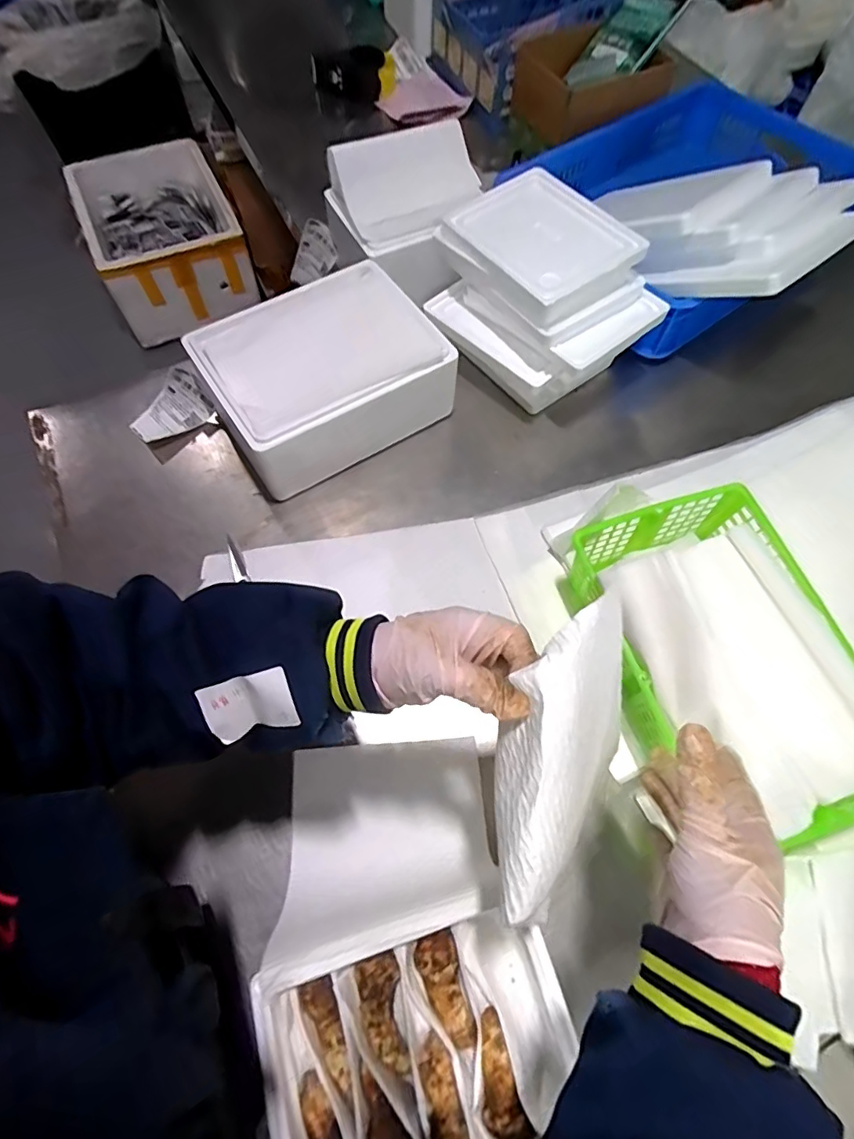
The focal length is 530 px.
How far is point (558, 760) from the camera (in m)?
0.307
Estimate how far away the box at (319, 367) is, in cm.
77.0
